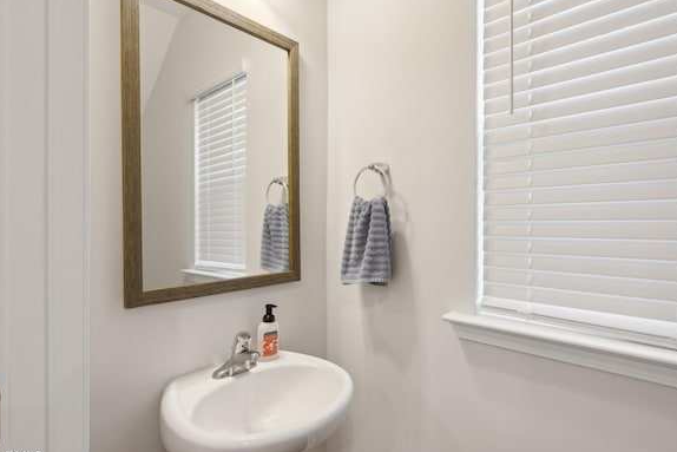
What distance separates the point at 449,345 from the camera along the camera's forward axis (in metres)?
1.16

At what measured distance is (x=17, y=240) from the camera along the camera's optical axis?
0.39 metres

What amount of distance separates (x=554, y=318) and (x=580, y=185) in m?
0.36

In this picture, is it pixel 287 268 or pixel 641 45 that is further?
pixel 287 268

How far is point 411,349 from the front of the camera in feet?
4.14

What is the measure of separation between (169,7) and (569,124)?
3.81ft

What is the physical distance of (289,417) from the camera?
1.16 meters

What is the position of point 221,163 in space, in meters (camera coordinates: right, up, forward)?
(-0.40, 0.21, 1.20)

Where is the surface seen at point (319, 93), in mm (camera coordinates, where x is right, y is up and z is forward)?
(-83, 547, 1486)

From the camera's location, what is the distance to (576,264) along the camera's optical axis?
3.19 feet

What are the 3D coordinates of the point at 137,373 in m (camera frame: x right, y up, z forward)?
(-0.55, -0.40, 0.96)

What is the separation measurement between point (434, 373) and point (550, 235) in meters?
0.57

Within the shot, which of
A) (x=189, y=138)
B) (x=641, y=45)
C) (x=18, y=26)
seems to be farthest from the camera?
(x=189, y=138)

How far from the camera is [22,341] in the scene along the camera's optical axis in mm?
396

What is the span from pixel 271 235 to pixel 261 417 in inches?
24.0

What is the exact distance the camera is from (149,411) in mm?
983

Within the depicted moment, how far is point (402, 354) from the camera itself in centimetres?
128

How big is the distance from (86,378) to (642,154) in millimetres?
1196

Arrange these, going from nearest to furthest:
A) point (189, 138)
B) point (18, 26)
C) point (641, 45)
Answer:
point (18, 26), point (641, 45), point (189, 138)

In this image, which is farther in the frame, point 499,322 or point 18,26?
point 499,322

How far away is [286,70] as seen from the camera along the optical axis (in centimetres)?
136

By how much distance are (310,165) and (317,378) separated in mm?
800

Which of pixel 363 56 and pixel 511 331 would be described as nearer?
pixel 511 331
